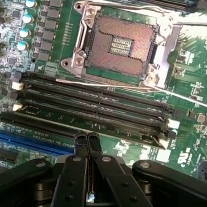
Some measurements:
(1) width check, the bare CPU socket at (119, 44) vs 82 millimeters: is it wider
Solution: No.
